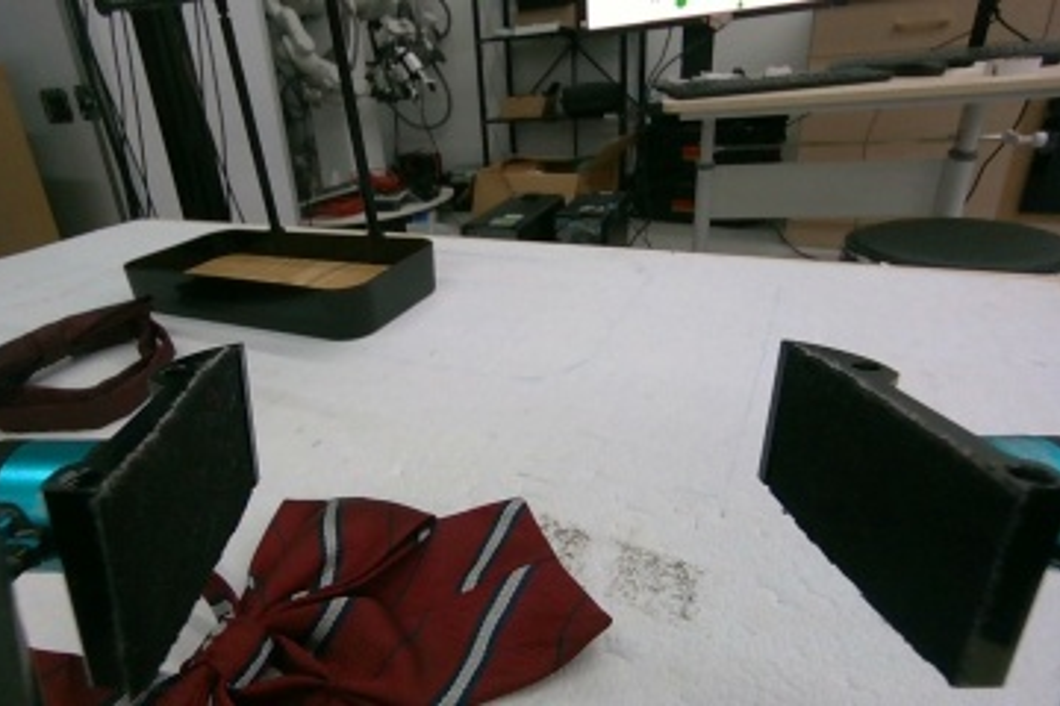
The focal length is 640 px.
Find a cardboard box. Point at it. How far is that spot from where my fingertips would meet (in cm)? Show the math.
Where the fingertips would meet: at (492, 389), depth ≈ 11.2 cm
Cardboard box: at (522, 175), depth ≈ 261.5 cm
Ahead = object depth - fingertip depth = 261.5 - 11.2 = 250.3 cm
Right of the fingertips ≈ 32.3 cm
Down from the fingertips ≈ -72.8 cm
Distance = √(ahead² + right² + down²) = √(250.3² + 32.3² + (-72.8)²) = 262.7 cm
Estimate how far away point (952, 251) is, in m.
1.00
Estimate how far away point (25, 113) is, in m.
2.14
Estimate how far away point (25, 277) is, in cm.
54.4
